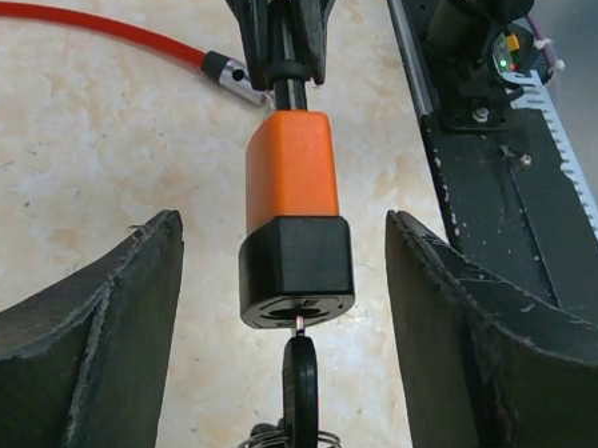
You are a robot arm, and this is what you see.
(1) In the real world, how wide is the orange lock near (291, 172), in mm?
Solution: 20
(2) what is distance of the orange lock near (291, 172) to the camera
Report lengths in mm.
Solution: 118
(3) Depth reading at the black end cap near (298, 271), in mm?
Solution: 107
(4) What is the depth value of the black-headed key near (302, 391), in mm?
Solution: 111
